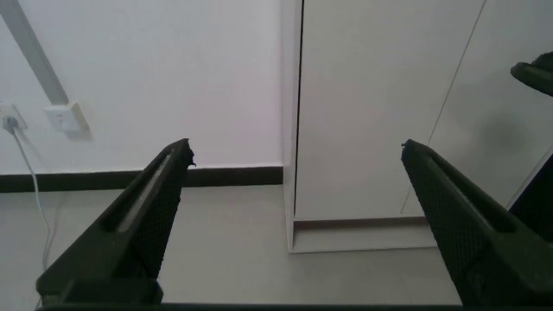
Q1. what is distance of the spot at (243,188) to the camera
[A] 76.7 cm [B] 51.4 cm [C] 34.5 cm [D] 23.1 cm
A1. [A]

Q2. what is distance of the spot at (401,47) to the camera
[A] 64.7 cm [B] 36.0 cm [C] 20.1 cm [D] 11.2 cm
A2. [B]

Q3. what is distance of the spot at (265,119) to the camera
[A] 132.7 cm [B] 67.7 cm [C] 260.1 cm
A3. [B]

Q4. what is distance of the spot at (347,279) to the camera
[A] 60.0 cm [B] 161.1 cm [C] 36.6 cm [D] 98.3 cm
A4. [A]

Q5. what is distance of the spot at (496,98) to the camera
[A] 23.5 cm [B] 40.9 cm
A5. [B]

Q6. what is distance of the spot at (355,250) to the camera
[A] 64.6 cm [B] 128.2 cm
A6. [A]

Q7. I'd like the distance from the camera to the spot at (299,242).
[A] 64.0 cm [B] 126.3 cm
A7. [A]

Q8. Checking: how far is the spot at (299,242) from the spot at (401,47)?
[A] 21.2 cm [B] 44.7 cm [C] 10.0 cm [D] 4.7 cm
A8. [B]

